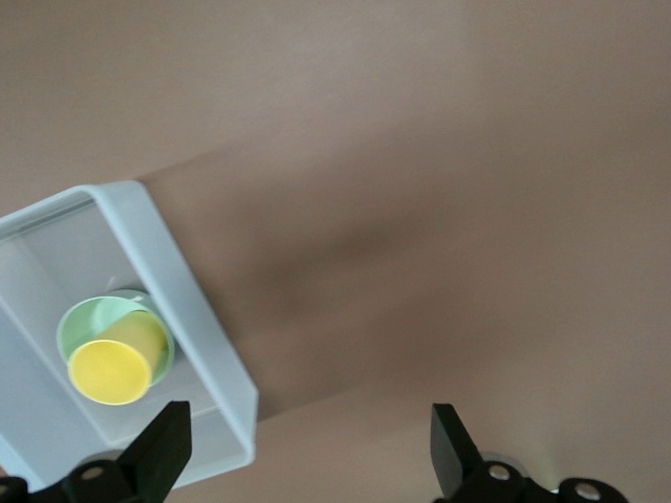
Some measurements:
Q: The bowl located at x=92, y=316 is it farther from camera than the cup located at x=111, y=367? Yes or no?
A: yes
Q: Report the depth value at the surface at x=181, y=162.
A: 43.1cm
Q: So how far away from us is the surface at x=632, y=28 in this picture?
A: 39.9cm
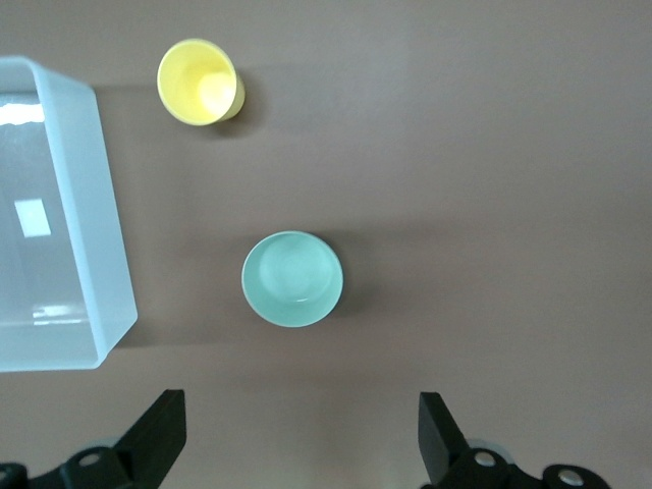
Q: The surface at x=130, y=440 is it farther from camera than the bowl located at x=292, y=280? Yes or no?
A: no
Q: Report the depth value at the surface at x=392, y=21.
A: 43.5cm
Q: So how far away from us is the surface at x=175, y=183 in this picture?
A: 49.2cm
